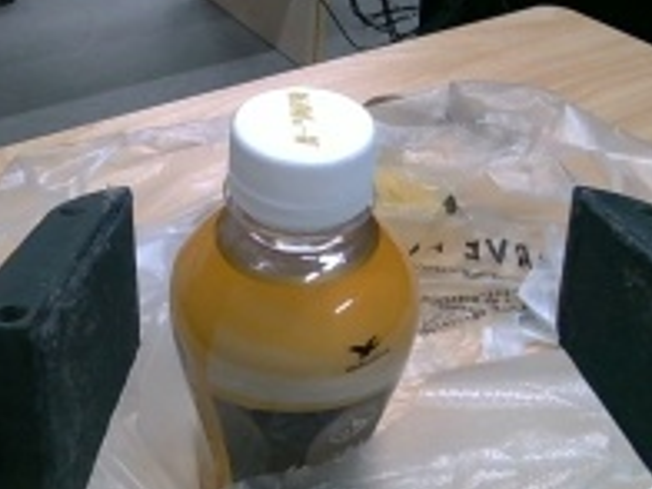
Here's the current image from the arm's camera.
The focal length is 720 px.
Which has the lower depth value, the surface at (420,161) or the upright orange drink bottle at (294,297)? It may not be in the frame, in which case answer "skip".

the upright orange drink bottle at (294,297)

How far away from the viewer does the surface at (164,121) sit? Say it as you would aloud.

eighteen inches

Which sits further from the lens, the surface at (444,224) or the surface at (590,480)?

the surface at (444,224)

